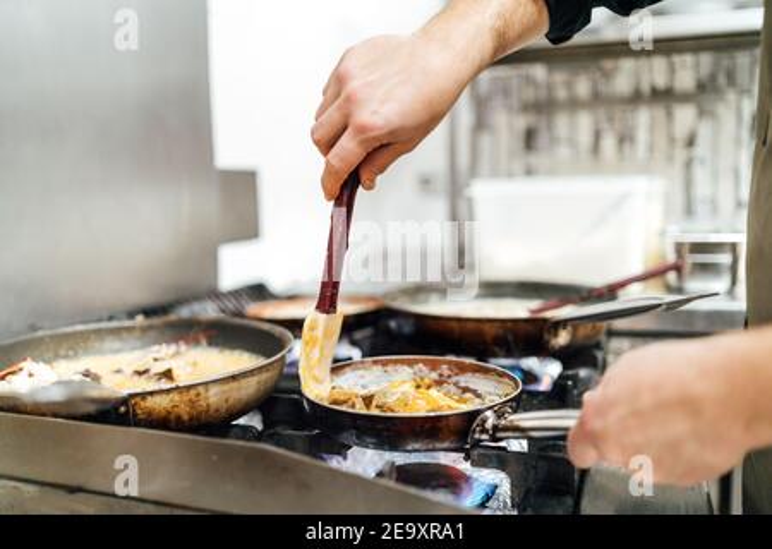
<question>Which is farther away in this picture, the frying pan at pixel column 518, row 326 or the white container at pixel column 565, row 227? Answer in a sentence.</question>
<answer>The white container is farther.</answer>
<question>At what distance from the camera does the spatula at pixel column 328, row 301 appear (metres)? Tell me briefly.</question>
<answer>Maybe 1.000 meters.</answer>
